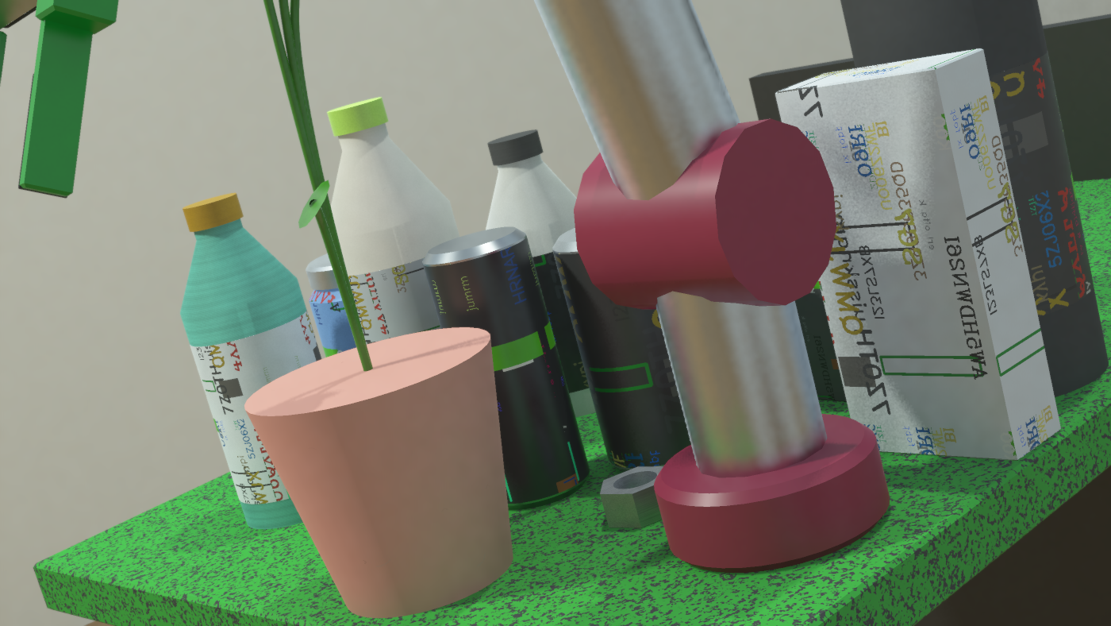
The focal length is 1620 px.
> How far into the scene is the nut at <631, 498>, counting from the camera?
About 734 mm.
> What depth would a depth sensor at the camera report for the spot at pixel <999, 311>?
About 688 mm.
> Tell me how far it is between the can at <523, 359> and the box at <927, 260>.
About 202 mm.
